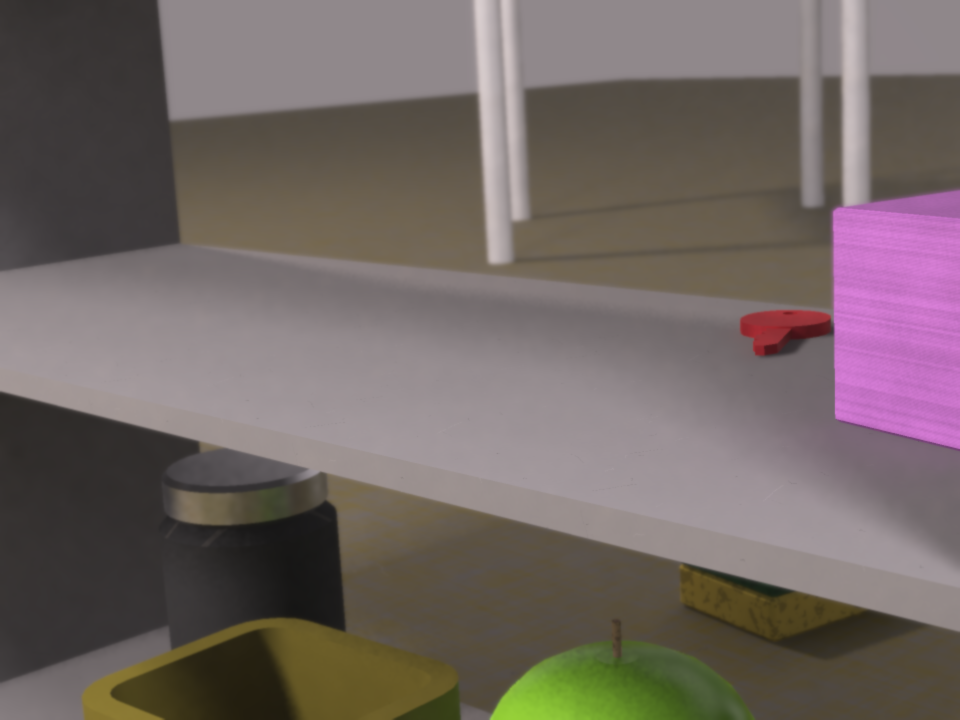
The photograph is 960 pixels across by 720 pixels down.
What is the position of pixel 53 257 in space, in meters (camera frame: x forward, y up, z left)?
(0.640, 0.041, 0.169)

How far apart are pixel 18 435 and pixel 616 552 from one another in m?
0.293

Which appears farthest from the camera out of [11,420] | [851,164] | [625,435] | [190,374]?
[851,164]

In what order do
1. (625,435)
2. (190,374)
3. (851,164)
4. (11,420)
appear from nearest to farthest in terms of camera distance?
(625,435), (190,374), (11,420), (851,164)

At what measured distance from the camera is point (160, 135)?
26.31 inches

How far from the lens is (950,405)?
30.2cm

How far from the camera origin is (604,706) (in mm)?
422

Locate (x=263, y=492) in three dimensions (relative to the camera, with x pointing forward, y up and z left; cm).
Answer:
(54.1, -4.4, 7.2)

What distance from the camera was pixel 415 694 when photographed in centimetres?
45.3

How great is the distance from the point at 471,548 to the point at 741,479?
1.684 ft

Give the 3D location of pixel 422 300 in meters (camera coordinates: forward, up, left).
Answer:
(0.504, 0.019, 0.018)

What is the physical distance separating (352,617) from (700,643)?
0.155 m

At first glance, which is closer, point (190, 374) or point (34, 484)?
point (190, 374)

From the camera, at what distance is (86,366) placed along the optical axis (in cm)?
43.0

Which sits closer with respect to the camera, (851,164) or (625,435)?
(625,435)

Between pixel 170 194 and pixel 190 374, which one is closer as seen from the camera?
pixel 190 374

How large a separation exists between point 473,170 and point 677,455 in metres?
2.584

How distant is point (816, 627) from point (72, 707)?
300 millimetres

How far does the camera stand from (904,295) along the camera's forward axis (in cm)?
30.7

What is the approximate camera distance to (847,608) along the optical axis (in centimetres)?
67.6

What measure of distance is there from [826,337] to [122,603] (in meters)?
0.374

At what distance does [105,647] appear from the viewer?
0.676m

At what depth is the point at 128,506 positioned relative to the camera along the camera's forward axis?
26.65 inches
